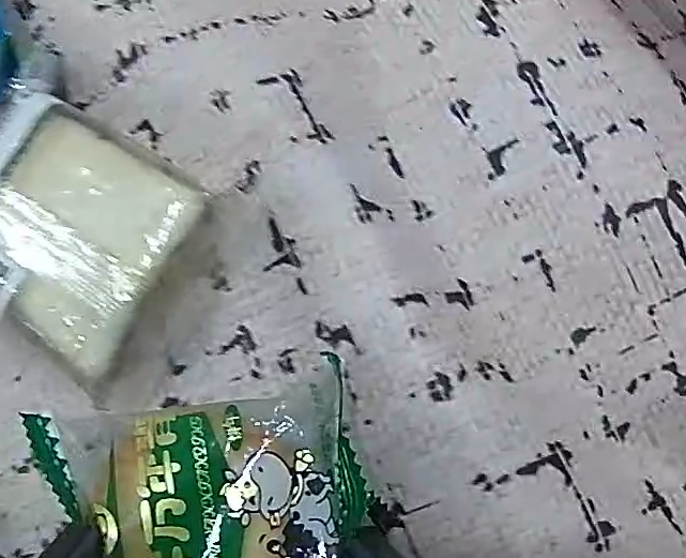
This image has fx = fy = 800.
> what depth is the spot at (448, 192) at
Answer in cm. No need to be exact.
Approximately 20 centimeters
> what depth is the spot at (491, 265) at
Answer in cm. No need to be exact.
Approximately 19 centimeters
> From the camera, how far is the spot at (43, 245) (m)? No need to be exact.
Approximately 0.18 meters
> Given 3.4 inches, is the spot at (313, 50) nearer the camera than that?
Nope
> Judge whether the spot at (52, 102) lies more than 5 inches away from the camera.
Yep
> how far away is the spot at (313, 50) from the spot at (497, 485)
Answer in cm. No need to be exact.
Approximately 12 centimeters
